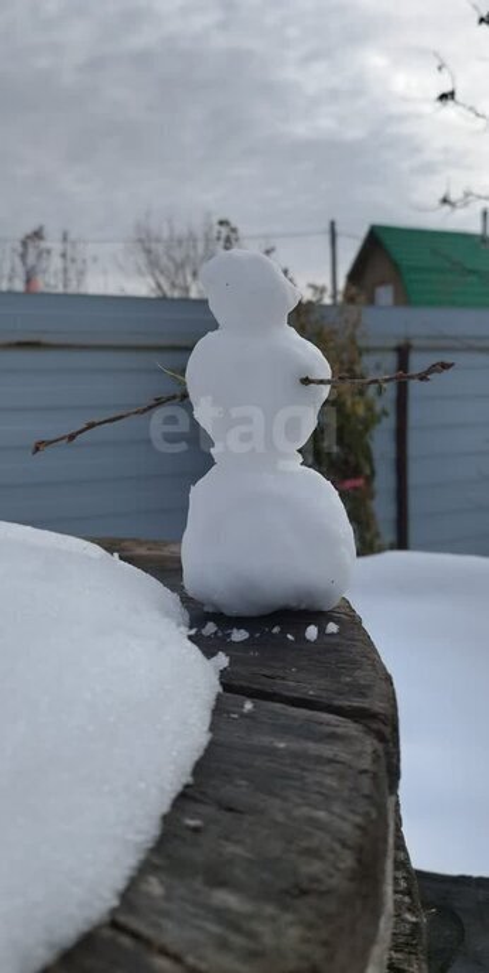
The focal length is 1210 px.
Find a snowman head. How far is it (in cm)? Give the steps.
Location: (248, 290)
Endpoints: (202, 269), (290, 310)
Size in the image = √((290 - 202)² + (310 - 269)²) = 97 px
True size ≈ 5.1 cm
Distance from the camera = focal length × true size / size in the image = 1210 × 5.1 / 97 = 63.6 cm
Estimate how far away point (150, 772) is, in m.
0.470
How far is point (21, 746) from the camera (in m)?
0.469
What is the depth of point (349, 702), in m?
0.539
